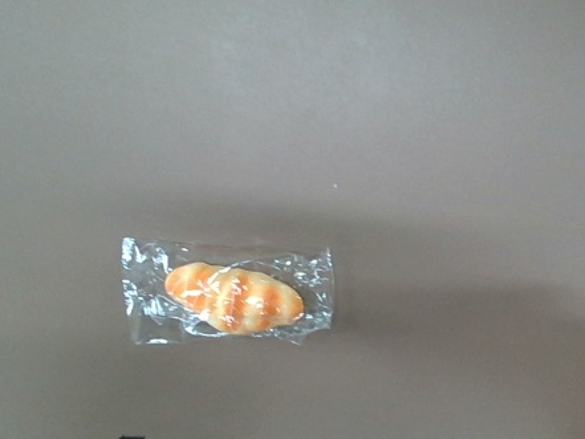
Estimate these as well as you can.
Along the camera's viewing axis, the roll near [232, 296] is 49 cm out.
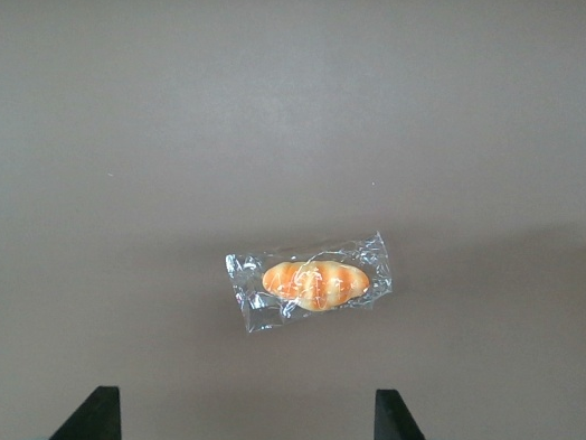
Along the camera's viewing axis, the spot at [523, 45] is 54 cm out.
